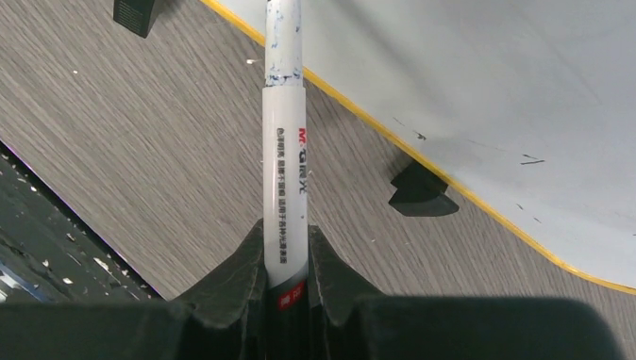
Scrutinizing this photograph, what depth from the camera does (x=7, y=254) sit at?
226 millimetres

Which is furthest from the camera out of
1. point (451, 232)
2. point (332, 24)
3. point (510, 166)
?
point (451, 232)

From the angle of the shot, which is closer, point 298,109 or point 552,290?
point 298,109

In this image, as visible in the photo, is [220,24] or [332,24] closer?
[332,24]

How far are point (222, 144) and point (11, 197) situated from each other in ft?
0.39

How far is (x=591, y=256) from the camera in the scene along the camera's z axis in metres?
0.17

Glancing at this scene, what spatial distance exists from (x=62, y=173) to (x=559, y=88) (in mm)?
215

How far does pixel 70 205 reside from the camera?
0.21m

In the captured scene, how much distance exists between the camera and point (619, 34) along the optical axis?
0.257 ft

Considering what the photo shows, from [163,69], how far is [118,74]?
0.02 metres

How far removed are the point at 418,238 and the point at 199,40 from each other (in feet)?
0.50

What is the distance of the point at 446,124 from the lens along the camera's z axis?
0.452 feet

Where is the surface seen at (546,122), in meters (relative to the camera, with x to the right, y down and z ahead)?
(0.060, -0.015, 0.110)

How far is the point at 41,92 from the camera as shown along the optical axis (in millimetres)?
179

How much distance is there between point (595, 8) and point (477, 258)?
18.4 cm

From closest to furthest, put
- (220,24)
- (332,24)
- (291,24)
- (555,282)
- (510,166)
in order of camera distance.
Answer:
(291,24)
(332,24)
(510,166)
(220,24)
(555,282)

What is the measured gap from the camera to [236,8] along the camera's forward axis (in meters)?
0.14

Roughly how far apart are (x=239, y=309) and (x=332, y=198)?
0.473ft

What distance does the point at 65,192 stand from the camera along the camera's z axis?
20.7 centimetres

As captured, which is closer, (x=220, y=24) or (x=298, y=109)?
(x=298, y=109)

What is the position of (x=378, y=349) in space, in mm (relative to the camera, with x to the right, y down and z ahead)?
(5, 15, 36)

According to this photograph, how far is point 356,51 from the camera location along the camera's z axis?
0.410ft

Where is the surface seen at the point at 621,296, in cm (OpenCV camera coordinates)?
(18.6, 7.2, 25.8)
